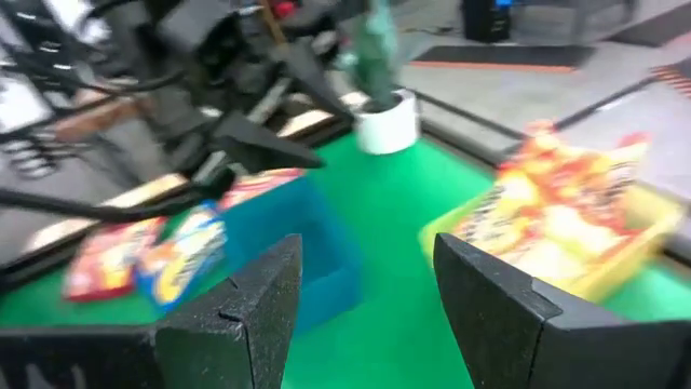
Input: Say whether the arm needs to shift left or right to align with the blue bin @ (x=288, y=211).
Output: left
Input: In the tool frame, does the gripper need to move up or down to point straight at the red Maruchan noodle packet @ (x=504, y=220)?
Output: Down
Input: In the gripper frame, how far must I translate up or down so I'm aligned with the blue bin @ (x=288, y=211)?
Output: Down 14.0 centimetres
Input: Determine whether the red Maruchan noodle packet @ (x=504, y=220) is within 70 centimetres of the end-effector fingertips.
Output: Yes
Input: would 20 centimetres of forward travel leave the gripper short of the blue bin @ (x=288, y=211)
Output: Yes
